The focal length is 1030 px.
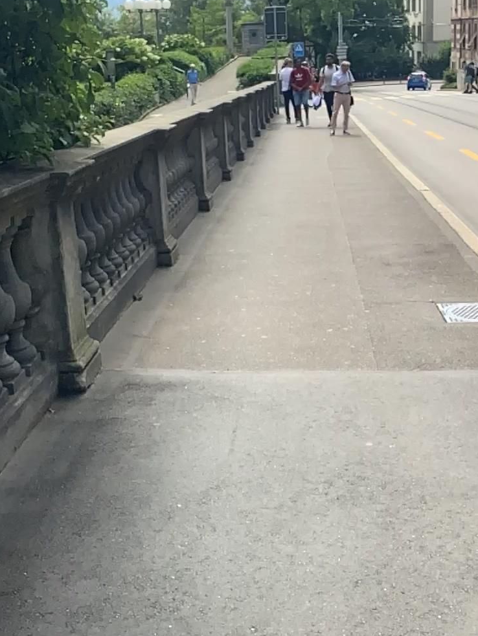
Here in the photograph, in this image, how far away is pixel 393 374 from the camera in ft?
16.1

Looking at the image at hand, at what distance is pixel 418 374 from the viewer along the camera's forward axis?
193 inches

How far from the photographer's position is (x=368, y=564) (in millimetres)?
3130

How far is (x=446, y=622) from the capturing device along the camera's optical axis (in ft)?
9.19

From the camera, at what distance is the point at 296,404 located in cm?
455

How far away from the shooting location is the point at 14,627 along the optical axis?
9.19ft

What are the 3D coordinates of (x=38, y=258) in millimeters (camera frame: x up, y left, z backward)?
(256, 865, -4481)

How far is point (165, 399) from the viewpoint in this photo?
4635 millimetres

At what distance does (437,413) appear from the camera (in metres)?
4.41

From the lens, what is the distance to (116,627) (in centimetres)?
281
